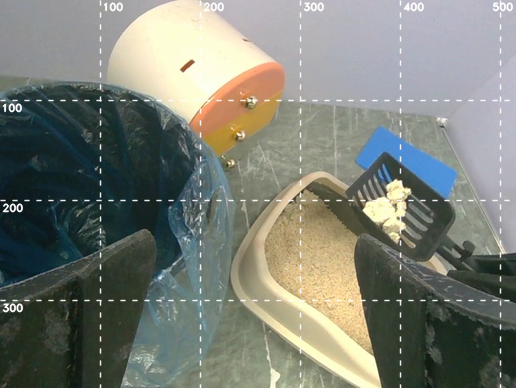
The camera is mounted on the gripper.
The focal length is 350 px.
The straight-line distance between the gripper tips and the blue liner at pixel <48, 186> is 376 millimetres.
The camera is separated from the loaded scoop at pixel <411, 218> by 414 millimetres.
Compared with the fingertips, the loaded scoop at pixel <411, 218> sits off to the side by 175 millimetres right.
